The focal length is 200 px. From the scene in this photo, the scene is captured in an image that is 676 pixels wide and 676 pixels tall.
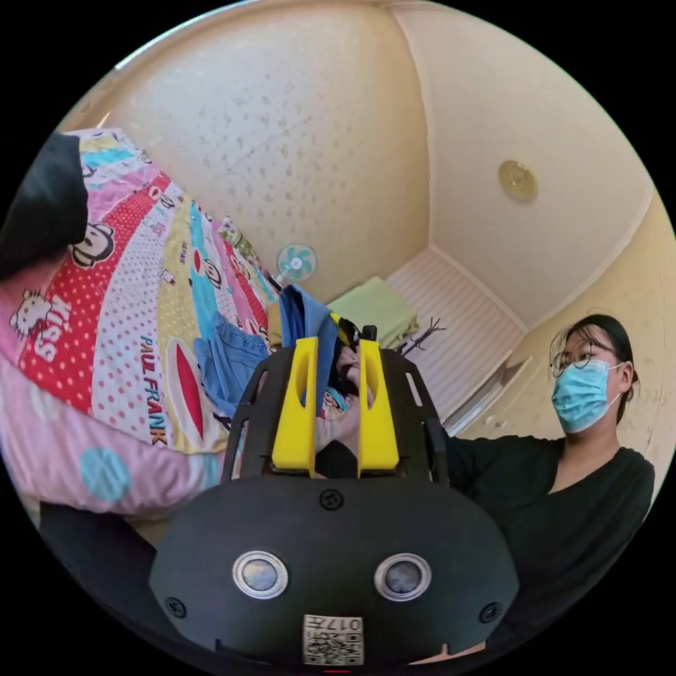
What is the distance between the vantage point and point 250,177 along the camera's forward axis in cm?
117.4

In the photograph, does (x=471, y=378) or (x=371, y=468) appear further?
(x=471, y=378)

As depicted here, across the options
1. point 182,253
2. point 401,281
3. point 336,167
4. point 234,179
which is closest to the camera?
point 182,253

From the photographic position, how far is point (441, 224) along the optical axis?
8.320ft

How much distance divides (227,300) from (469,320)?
121.39 inches

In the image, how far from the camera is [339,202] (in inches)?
70.82

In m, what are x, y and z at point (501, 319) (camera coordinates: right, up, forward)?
(2.465, 0.397, 2.490)

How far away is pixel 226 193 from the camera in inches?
46.04

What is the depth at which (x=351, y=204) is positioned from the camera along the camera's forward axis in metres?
1.886

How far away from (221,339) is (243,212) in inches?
61.60

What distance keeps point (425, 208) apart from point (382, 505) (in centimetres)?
338.5

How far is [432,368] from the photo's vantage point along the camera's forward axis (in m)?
2.656

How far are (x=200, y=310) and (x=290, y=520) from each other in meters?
0.633

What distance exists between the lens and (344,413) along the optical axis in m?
1.053

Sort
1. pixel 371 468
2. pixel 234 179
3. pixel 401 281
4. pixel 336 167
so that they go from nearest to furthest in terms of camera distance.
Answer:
pixel 371 468
pixel 234 179
pixel 336 167
pixel 401 281

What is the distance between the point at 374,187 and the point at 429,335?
211.5 centimetres

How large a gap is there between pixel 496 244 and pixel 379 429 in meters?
3.014

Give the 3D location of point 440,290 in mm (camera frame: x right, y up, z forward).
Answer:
(1591, 880, 2923)

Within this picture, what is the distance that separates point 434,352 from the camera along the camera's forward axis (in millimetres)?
2700

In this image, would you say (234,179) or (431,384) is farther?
(431,384)

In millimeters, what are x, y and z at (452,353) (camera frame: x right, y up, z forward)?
(1592, -118, 2616)

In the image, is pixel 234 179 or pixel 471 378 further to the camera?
pixel 471 378

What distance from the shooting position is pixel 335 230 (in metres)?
2.080
